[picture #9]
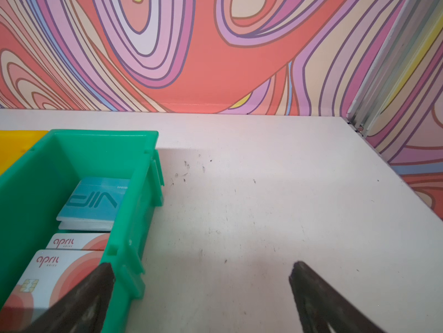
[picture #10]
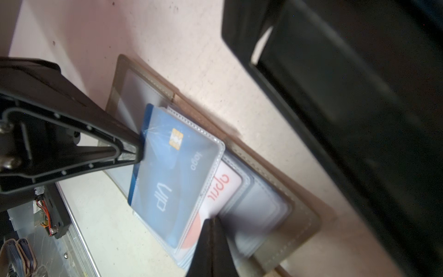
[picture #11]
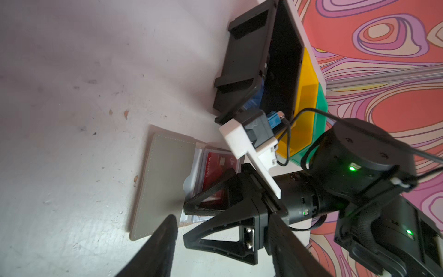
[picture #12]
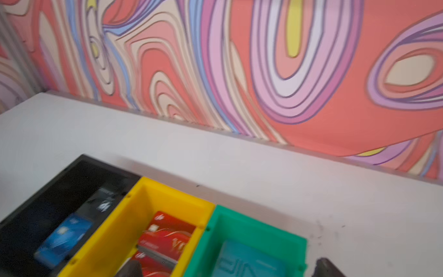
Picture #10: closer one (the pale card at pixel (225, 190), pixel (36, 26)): The pale card at pixel (225, 190).
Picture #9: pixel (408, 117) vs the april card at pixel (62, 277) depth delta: 8.2 in.
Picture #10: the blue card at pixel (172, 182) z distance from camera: 4.0 in.
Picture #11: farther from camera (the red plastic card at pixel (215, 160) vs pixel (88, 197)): The red plastic card at pixel (215, 160).
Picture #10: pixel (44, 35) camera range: 7.5 in.
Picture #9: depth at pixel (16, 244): 5.6 in.
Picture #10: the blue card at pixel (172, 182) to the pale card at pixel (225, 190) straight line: 1.5 in.
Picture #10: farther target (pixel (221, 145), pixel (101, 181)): Pixel (101, 181).
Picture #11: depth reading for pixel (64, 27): 4.6 in.
